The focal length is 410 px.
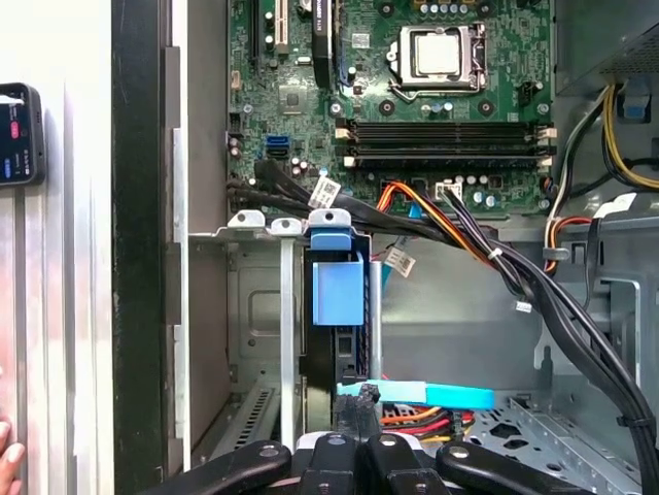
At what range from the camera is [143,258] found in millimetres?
151

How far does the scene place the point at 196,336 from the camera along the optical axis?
23.6 centimetres

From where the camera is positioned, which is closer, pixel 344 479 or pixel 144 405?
pixel 344 479

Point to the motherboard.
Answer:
(412,113)

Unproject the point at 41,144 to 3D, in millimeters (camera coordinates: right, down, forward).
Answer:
(-229, -85, 320)

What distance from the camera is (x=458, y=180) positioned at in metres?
0.299

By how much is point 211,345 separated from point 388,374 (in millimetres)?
143

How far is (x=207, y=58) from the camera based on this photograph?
263 millimetres

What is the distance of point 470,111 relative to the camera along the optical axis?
0.309 meters

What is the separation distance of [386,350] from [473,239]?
0.120m

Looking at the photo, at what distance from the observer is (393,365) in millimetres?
327

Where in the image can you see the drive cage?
(253, 309)

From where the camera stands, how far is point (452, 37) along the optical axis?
0.306 metres

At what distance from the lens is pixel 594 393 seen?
26.8cm

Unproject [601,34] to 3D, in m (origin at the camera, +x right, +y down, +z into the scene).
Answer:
(0.178, -0.143, 0.264)

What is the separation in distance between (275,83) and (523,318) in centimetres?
27.0

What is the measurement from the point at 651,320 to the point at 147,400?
0.249m

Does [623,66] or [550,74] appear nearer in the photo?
[623,66]

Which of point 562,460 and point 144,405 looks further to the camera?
point 562,460

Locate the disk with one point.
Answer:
[339, 309]
